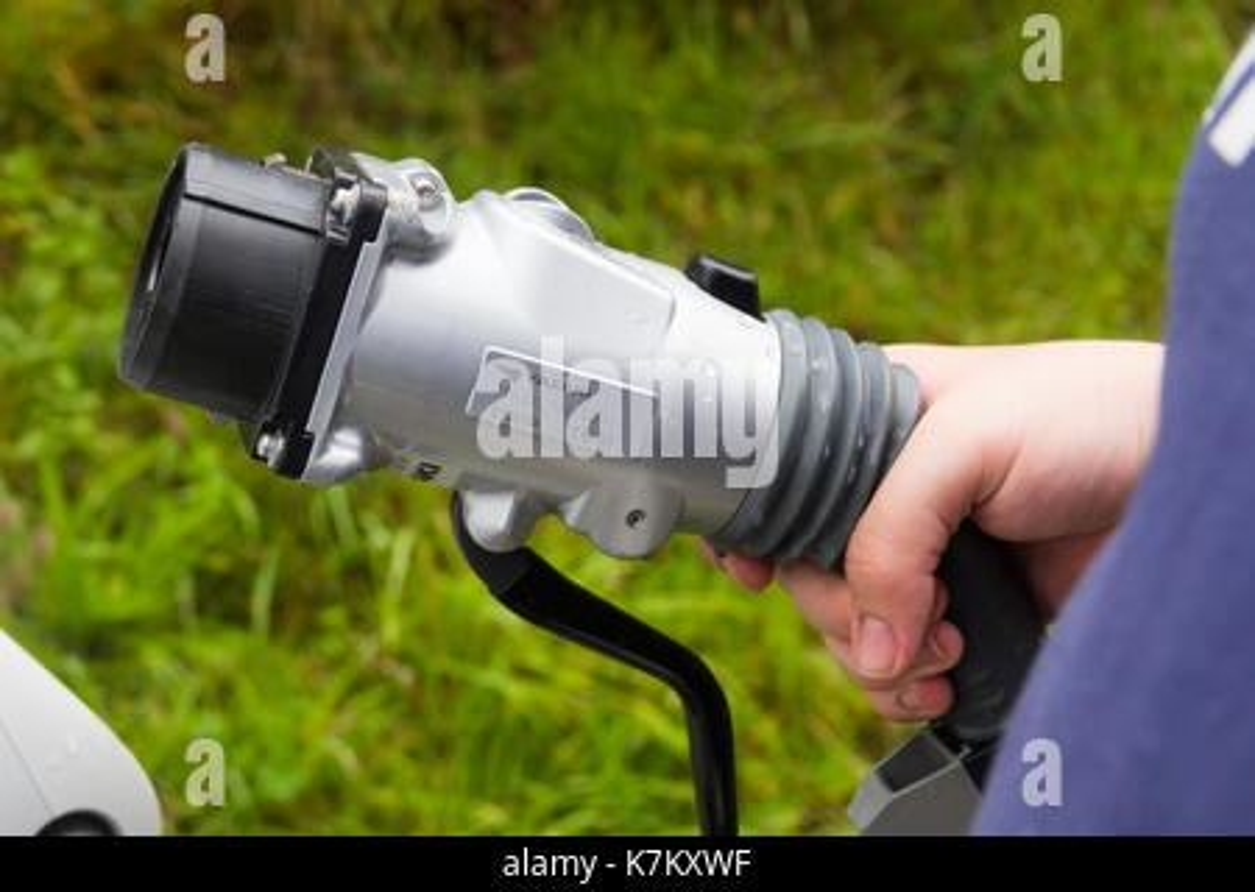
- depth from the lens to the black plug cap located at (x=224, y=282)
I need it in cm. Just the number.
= 62.7
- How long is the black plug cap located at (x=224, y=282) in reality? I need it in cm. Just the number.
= 7.0
